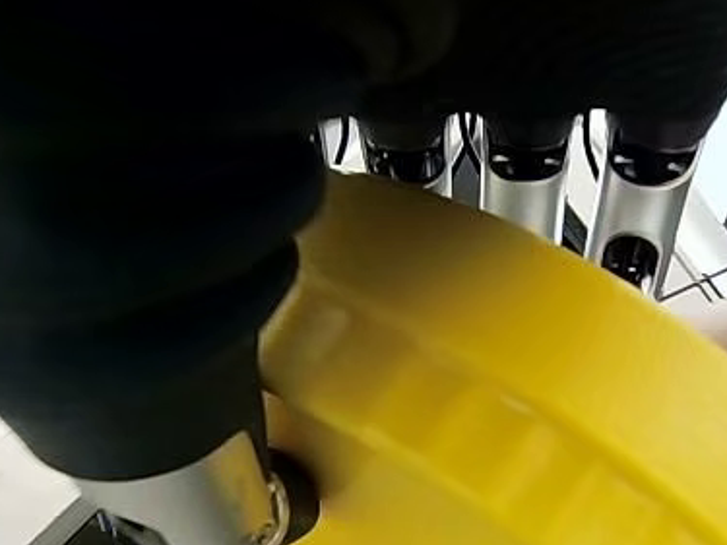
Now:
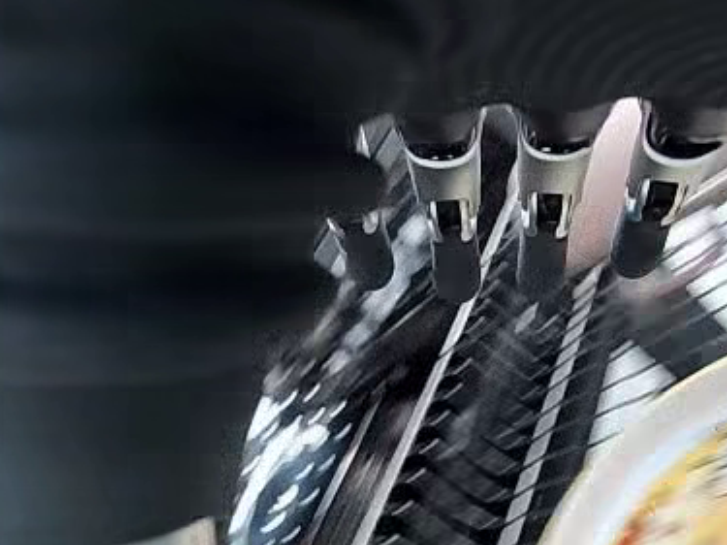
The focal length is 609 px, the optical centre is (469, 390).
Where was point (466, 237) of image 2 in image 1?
moved
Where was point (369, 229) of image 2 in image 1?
moved
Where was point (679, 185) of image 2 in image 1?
moved
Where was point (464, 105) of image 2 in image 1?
on the gripper
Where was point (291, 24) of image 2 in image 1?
on the gripper
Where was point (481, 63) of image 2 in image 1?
on the gripper
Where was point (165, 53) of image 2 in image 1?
on the gripper
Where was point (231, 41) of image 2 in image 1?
on the gripper
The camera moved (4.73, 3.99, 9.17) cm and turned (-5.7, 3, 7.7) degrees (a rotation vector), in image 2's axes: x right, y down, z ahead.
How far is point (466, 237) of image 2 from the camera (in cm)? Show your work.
Same point in image 1: it moved, so can't triangulate
Depth ≈ 18.6 cm
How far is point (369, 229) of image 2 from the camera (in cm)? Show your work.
Same point in image 1: it moved, so can't triangulate
Depth ≈ 18.4 cm
